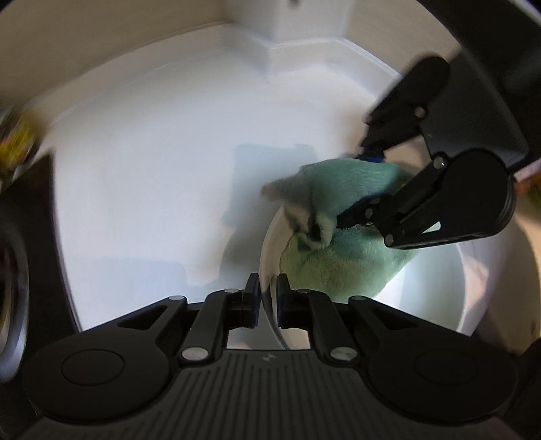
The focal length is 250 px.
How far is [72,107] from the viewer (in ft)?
1.000

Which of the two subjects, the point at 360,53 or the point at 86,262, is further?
the point at 360,53

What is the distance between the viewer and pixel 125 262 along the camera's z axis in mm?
208

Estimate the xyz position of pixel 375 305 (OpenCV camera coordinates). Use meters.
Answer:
(0.038, 0.030, 0.087)

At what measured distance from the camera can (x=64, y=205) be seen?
226 millimetres

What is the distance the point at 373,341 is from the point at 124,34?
501mm

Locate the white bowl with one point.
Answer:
(466, 270)

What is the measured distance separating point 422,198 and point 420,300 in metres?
0.110

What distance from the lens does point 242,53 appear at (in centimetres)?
36.3

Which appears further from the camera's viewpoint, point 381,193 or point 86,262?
point 86,262

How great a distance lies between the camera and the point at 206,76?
340mm

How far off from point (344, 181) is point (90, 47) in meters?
0.451

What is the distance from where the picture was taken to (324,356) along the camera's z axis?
6.0 cm

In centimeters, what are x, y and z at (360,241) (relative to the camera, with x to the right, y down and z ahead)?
(6.2, 1.2, 17.4)

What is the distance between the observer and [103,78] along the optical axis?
1.031 ft

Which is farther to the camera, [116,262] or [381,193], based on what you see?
[116,262]

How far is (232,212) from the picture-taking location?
0.788 feet

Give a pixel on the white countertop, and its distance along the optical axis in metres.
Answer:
(142, 176), 0.250 metres

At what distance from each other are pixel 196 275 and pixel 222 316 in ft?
0.450

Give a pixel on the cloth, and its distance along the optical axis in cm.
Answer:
(342, 250), 17.7 cm
